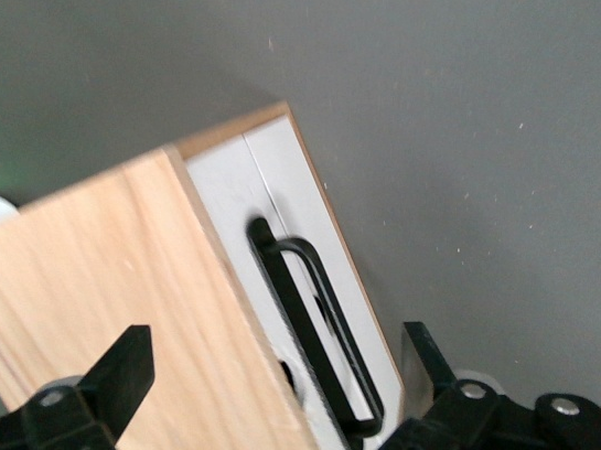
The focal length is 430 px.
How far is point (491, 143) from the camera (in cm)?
38.4
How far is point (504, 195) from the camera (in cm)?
39.5
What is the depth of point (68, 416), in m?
0.098
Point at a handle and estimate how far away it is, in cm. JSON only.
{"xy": [269, 248], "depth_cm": 29.0}
